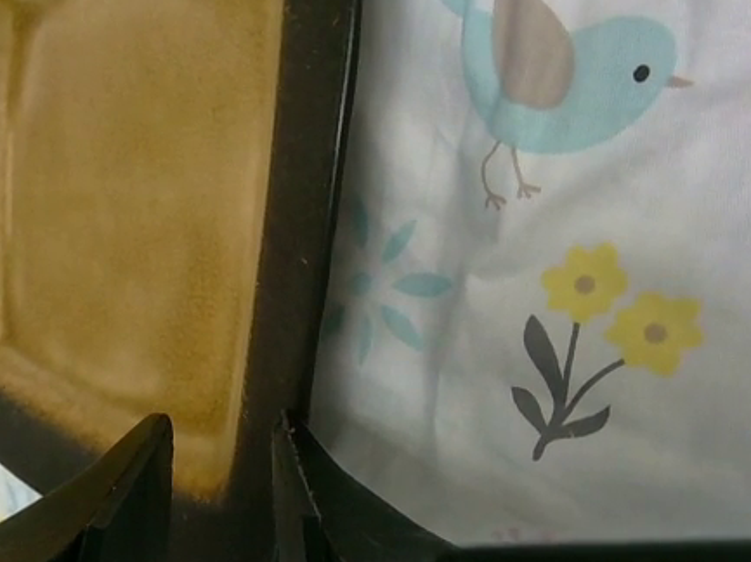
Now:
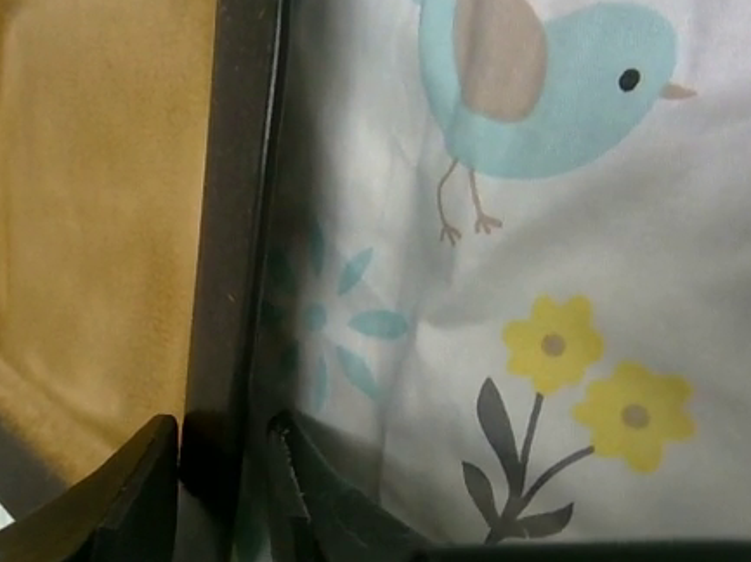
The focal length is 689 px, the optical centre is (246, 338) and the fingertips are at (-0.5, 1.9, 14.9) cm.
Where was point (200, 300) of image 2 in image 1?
[266, 271]
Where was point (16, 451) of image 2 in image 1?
[43, 434]
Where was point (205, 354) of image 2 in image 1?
[276, 315]
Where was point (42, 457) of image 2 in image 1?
[74, 436]
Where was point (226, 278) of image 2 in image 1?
[298, 246]
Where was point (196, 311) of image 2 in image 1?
[262, 280]
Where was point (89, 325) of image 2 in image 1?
[121, 310]
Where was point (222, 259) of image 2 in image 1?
[293, 230]
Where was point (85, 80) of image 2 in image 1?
[121, 84]
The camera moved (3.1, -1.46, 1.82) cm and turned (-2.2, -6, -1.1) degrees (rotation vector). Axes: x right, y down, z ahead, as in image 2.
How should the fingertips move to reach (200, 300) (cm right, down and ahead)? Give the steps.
Same point in image 1: (266, 271)
Lens distortion: small
Corrected for the turn = (266, 271) rotated by (2.2, 6, 1.1) degrees = (341, 245)
Parallax in x = 341 - 200 = 141 px
Pixels from centre = 341 - 246 = 95 px
Depth = (focal length · move right - pixels from centre · move ahead) / parallax = (689 · 3.1 - 95 · 1.82) / 141 = (2135.9 - 172.9) / 141 = 1963 / 141 = 13.9 cm
Right of the camera = (x - centre x) · depth / focal length = (200 - 246) · 13.9 / 689 = -0.9 cm
Down from the camera = (y - centre y) · depth / focal length = (300 - 338) · 13.9 / 689 = -0.8 cm
Offset = (right, down, depth) - fingertips = (-0.9, -0.8, 13.9) - (-0.5, 1.9, 14.9) = (-0.4, -2.7, -1.0) cm
Between the fingers? no
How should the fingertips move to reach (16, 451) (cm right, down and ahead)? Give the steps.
Same point in image 1: (43, 434)
Lens distortion: small
Corrected for the turn = (43, 434) rotated by (2.2, 6, 1.1) degrees = (119, 402)
Parallax in x = 119 - 16 = 103 px
Pixels from centre = 119 - 246 = -127 px
Depth = (focal length · move right - pixels from centre · move ahead) / parallax = (689 · 3.1 - (-127) · 1.82) / 103 = (2135.9 - (-231.14)) / 103 = 2367.04 / 103 = 23.0 cm
Right of the camera = (x - centre x) · depth / focal length = (16 - 246) · 23.0 / 689 = -7.7 cm
Down from the camera = (y - centre y) · depth / focal length = (451 - 338) · 23.0 / 689 = 3.8 cm
Offset = (right, down, depth) - fingertips = (-7.7, 3.8, 23.0) - (-0.5, 1.9, 14.9) = (-7.2, 1.9, 8.1) cm
Between the fingers? no
